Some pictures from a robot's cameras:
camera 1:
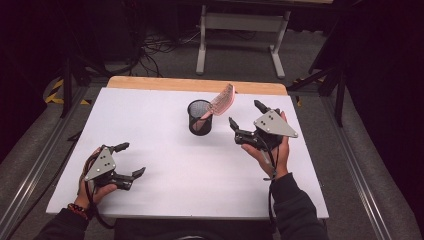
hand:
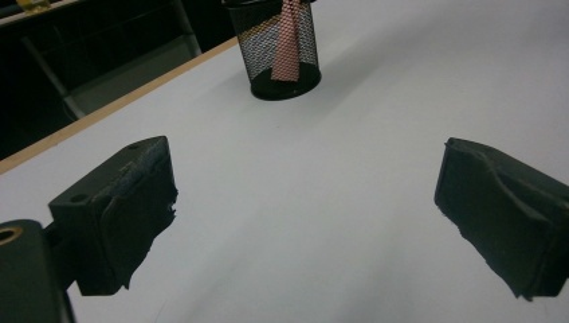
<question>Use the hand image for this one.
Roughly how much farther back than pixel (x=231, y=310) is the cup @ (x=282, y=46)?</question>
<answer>5.2 inches</answer>
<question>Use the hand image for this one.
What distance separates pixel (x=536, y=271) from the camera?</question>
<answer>2.4 inches</answer>
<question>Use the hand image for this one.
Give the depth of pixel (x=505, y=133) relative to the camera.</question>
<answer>8.3 inches</answer>
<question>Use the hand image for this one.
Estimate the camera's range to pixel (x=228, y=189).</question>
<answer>8.8 inches</answer>
